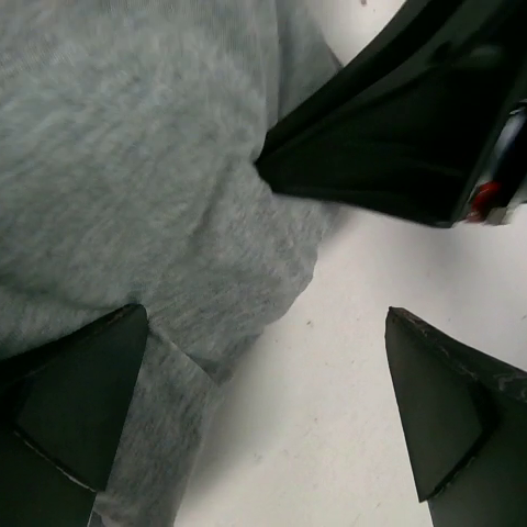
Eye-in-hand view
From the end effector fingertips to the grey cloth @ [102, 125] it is 0.08 metres.
